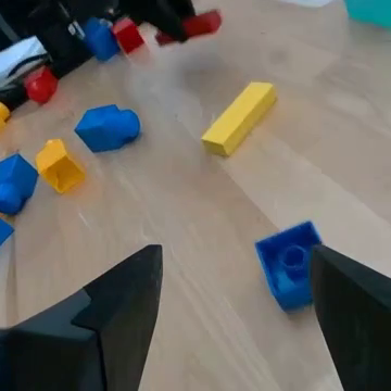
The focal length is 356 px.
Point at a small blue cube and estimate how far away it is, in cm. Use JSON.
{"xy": [289, 264], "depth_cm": 17.7}
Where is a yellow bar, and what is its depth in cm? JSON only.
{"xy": [239, 117], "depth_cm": 27.5}
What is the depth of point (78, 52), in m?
0.554
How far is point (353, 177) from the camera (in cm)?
21.4
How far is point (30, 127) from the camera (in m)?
0.483
